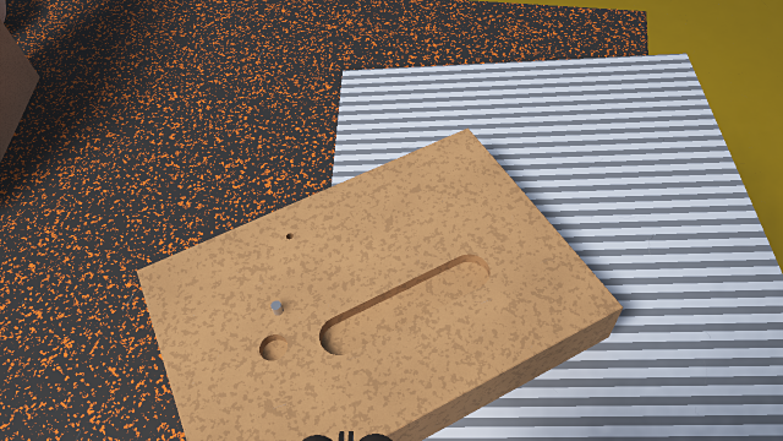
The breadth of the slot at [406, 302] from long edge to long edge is 0.9 inches.
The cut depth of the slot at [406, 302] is 0.3 inches.
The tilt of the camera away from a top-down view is 37°.
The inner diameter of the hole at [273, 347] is 0.6 inches.
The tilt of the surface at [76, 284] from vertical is 90°.
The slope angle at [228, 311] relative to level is 0°.
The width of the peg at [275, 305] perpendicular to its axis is 0.2 inches.
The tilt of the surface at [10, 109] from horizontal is 90°.
